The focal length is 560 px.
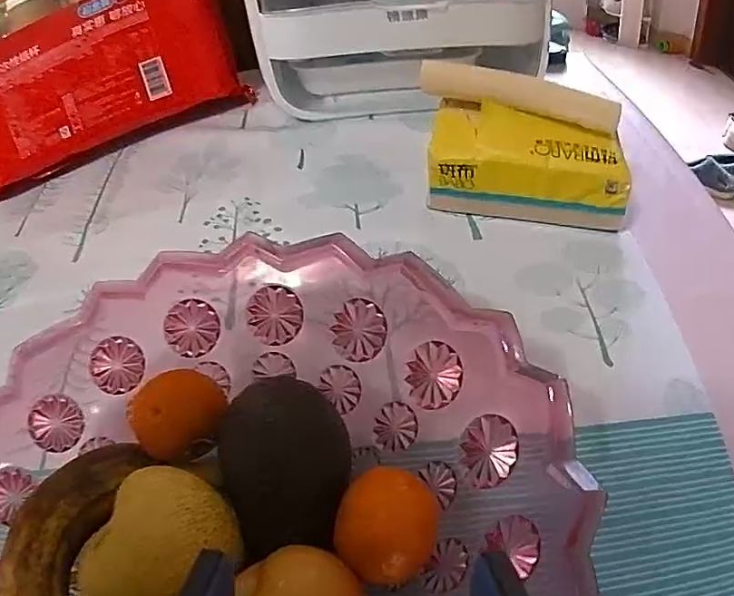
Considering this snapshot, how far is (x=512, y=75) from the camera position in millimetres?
345

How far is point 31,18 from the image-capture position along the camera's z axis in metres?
0.43

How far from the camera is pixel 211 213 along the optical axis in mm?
410

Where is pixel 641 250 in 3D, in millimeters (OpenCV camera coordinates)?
(186, -40, 346)

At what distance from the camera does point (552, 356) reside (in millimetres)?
291

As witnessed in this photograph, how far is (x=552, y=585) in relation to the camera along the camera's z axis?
0.507 feet

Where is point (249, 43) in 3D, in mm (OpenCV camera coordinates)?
(-129, -298, 583)

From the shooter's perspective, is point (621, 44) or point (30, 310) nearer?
point (30, 310)

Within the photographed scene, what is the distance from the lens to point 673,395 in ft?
0.87

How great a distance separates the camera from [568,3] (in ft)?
8.80

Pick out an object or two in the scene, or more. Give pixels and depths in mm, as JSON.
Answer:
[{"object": "pink tray", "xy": [541, 429], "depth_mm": 194}, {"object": "dark avocado", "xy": [287, 465], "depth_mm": 202}, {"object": "yellow tissue pack", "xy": [527, 166], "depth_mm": 339}, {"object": "white appliance", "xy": [396, 39], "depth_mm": 417}, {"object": "tablecloth", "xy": [33, 284], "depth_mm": 385}, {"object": "red package", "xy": [96, 75], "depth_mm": 462}]

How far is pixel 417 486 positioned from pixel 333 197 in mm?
261

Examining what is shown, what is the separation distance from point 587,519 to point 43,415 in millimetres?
243

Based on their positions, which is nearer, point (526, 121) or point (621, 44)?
point (526, 121)

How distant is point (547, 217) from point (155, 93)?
1.233 feet

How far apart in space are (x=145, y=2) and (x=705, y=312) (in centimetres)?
53.0

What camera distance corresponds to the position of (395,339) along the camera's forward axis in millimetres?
250
